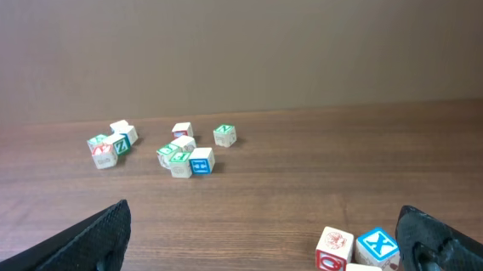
sideways and vertical correction to aim the gripper at the red-marked cube located at (334,248) in cm? Roughly is fine. Use signs: + is left and up.
Answer:
-7, -15
depth from camera for the red-marked cube located at (334,248)
Report lengths in cm. Roughly is fine.
Answer:
26
